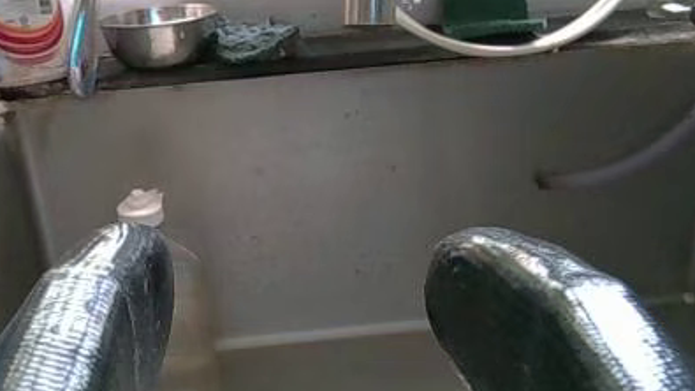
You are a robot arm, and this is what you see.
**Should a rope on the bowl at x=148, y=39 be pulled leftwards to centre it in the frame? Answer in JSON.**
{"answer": "no"}

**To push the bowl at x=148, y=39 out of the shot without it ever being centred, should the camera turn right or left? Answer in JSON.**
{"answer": "right"}

